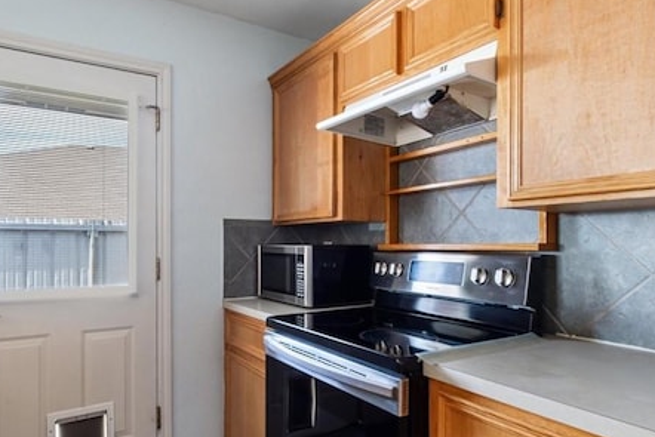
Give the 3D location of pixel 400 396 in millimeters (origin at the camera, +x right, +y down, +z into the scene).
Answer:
(180, 446, 1065)

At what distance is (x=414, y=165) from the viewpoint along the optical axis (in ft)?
6.60

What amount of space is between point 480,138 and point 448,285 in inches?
22.0

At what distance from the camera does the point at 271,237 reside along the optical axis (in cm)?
239

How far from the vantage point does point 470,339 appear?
1.41m

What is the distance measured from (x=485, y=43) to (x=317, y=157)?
887 mm

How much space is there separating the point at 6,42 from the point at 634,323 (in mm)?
2495

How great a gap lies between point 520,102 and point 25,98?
6.29ft

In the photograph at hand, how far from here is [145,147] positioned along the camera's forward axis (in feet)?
6.62

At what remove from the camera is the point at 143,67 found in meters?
2.03

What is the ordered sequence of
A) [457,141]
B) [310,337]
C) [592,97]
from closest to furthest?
[592,97], [310,337], [457,141]

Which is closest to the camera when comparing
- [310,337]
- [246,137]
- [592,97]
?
[592,97]

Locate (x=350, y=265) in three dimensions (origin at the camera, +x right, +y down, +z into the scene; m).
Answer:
(0.10, 0.23, 2.02)

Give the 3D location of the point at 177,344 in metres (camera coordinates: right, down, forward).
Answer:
(-0.76, 0.63, 2.05)

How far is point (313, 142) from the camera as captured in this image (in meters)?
2.07

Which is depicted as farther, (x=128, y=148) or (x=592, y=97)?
(x=128, y=148)

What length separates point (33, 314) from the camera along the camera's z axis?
1.71 meters

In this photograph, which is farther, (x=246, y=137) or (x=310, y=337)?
(x=246, y=137)

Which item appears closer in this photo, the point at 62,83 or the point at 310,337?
the point at 310,337

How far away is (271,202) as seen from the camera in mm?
2397

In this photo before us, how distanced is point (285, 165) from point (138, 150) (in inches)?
29.2

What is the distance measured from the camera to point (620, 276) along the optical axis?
52.4 inches

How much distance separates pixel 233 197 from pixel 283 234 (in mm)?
369
